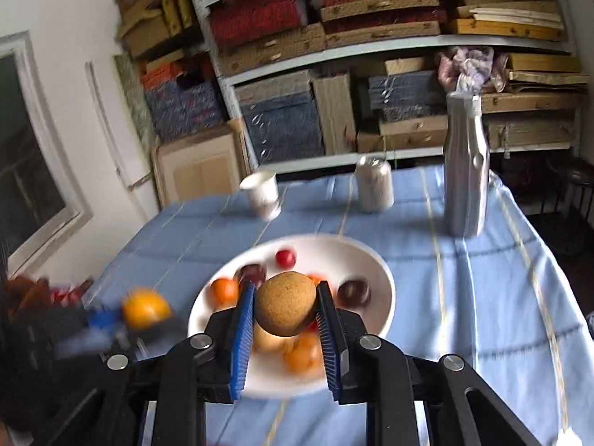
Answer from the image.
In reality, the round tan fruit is 23 mm wide.
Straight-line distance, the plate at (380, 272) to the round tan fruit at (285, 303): 250 mm.
